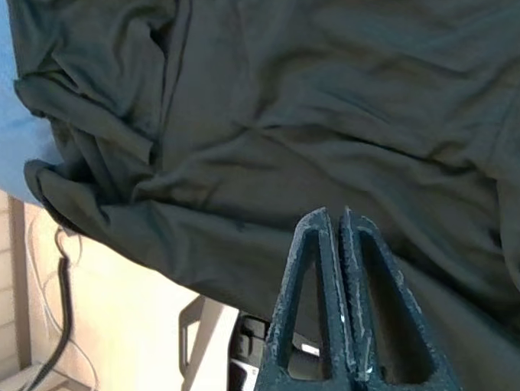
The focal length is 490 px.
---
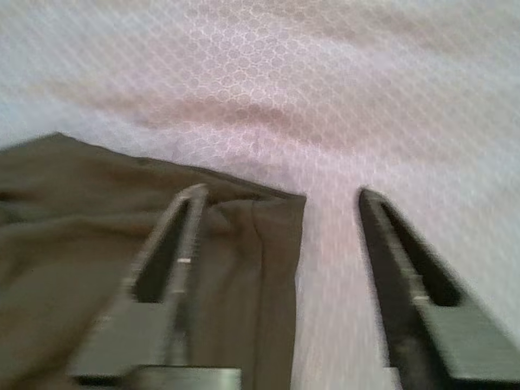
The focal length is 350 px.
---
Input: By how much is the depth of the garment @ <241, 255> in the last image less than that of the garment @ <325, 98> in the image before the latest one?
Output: 0.14 metres
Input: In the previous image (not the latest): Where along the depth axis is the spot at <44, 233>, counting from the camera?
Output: around 1.47 metres
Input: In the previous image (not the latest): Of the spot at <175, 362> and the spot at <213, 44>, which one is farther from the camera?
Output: the spot at <175, 362>
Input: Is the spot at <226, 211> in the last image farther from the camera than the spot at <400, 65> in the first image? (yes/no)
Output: no
